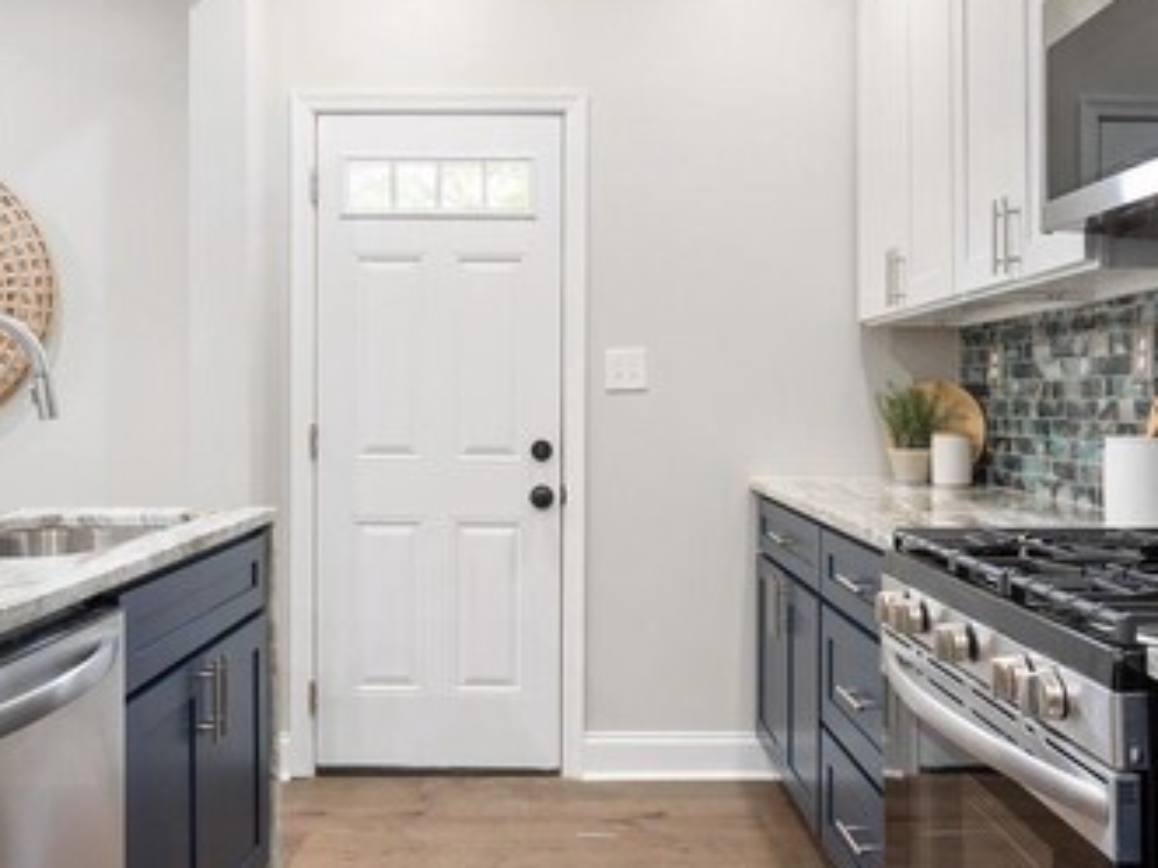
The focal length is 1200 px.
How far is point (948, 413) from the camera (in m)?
3.428
